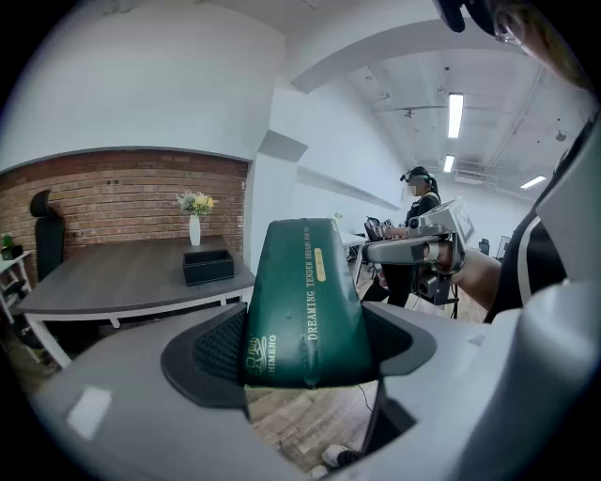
Q: closer to camera: pixel x=309, y=156 or pixel x=238, y=153? Tell me briefly.
A: Pixel x=238, y=153, by the look of it.
Q: closer to camera: pixel x=343, y=116 or pixel x=256, y=180? Tell me briefly.
A: Pixel x=256, y=180, by the look of it.
Q: closer to camera: pixel x=345, y=195 or pixel x=374, y=188? Tell me briefly.
A: Pixel x=345, y=195, by the look of it.
Q: Pixel x=334, y=173 — depth? I need it in cm. Answer in a sentence.
A: It's about 168 centimeters away.
